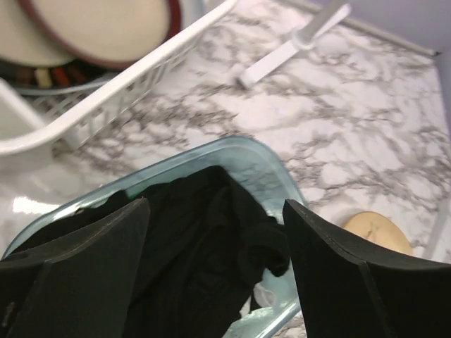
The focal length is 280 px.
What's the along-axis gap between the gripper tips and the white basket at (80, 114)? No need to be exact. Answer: 0.11m
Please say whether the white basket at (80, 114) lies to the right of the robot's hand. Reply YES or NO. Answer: NO
